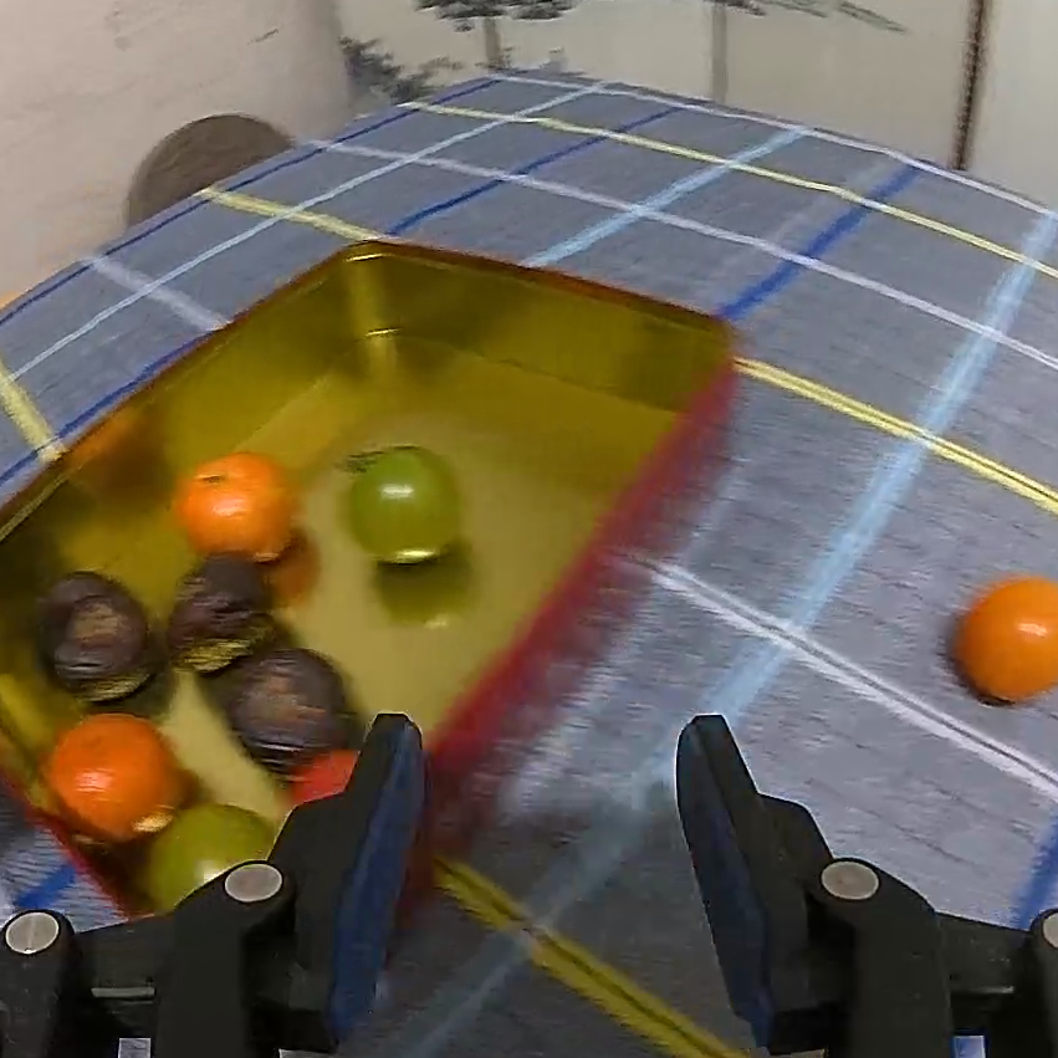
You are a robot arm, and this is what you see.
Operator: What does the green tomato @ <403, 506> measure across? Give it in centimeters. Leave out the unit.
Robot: 3.5
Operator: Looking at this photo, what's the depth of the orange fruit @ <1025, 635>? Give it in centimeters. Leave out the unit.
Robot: 17.4
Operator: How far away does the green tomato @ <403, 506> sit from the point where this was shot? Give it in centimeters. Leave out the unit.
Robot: 22.1
